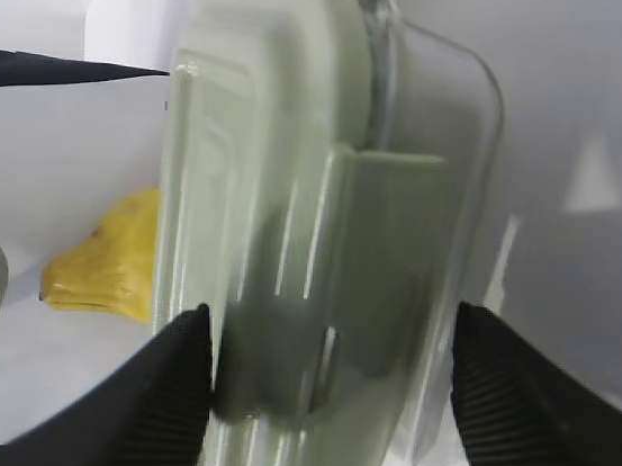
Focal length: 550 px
Projected onto the approach axis, the distance from the fingertips to the banana located at (105, 274) comes to 13 centimeters.
Relative to the end effector, the banana located at (105, 274) falls on the left.
